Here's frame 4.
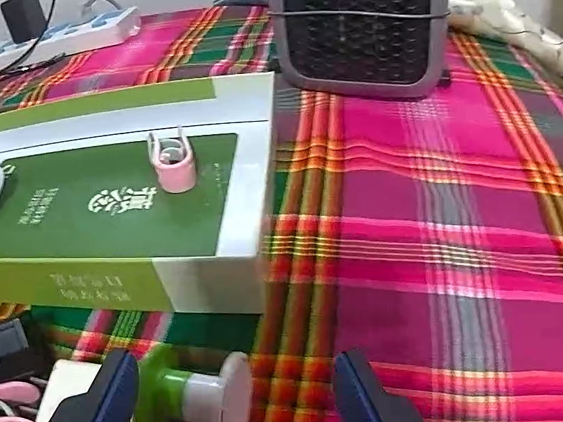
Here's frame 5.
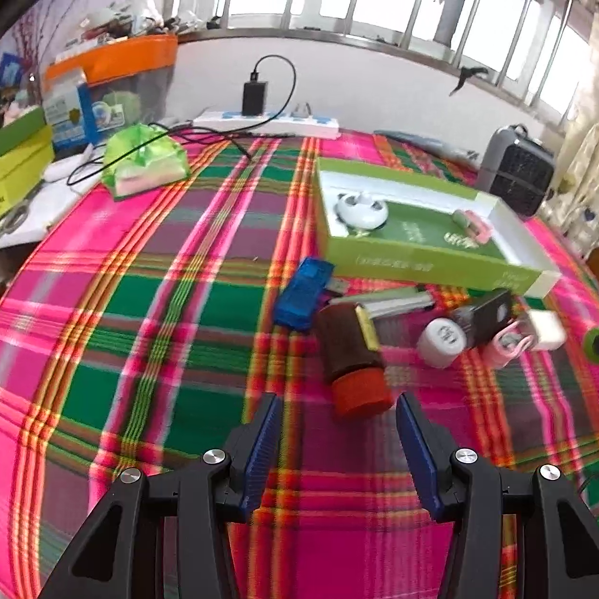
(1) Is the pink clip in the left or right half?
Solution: right
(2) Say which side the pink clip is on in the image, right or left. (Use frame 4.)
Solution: left
